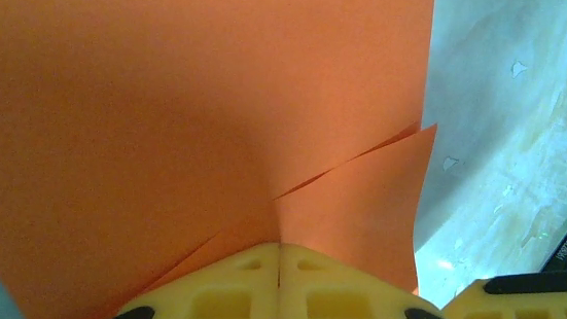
(1) For the fingers to point straight at the orange sheet @ (184, 41), how much horizontal and vertical travel is needed, in cm?
Solution: Left by 1.5 centimeters, up by 5.5 centimeters.
(2) How far into the scene is the orange sheet @ (184, 41), counting from the camera, in cm?
Solution: 6.4 centimeters.
